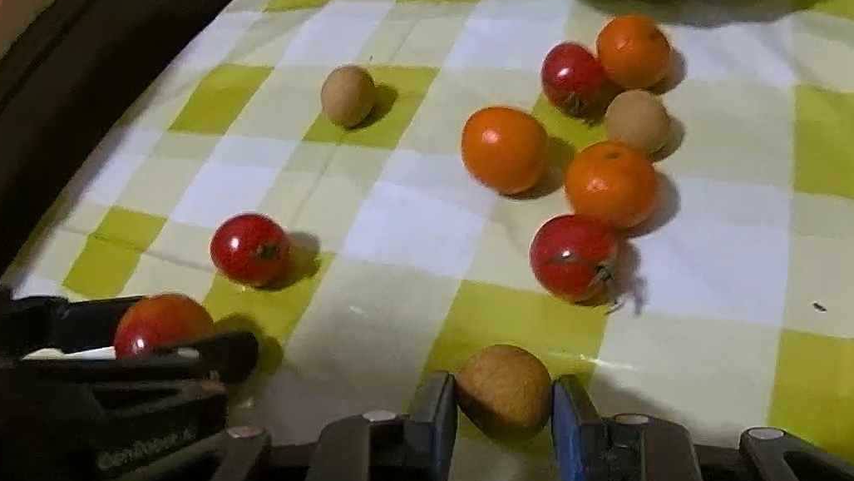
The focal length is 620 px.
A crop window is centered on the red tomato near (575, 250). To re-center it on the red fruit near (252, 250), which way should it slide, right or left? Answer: Left
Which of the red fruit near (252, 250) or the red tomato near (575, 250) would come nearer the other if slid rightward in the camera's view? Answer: The red fruit
